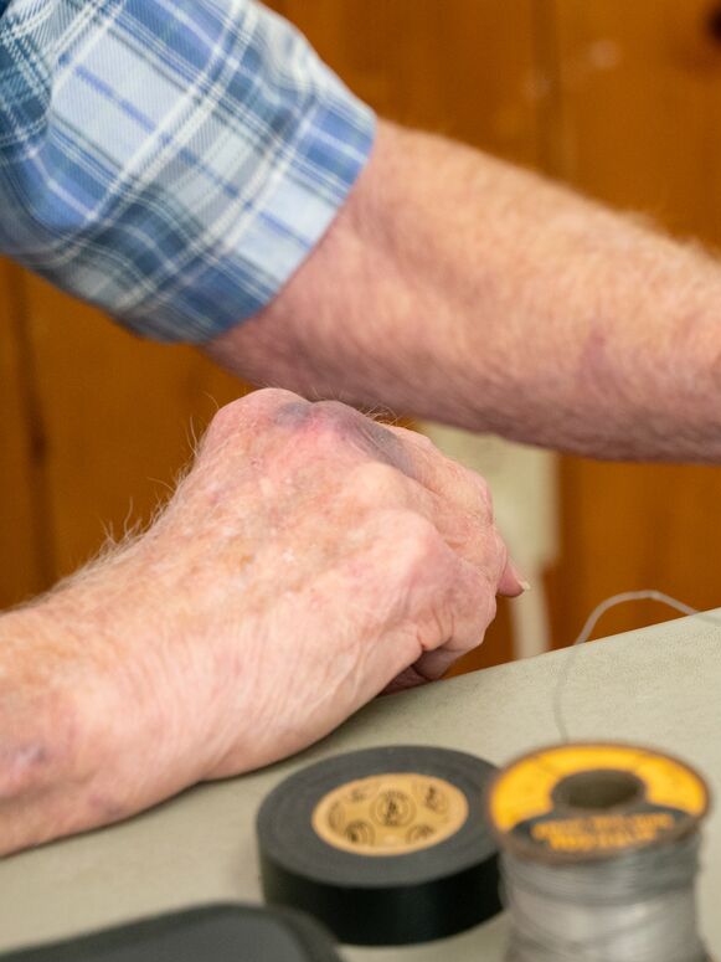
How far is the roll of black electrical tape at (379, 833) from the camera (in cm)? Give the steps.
Opposite edges: (257, 849), (499, 849)
Actual size ≈ 7.0 cm
Apparent size = 499 - 257 = 242 px
Focal length ≈ 4610 px
Depth = focal length · actual size / apparent size = 4610 · 7.0 / 242 = 133.3 cm
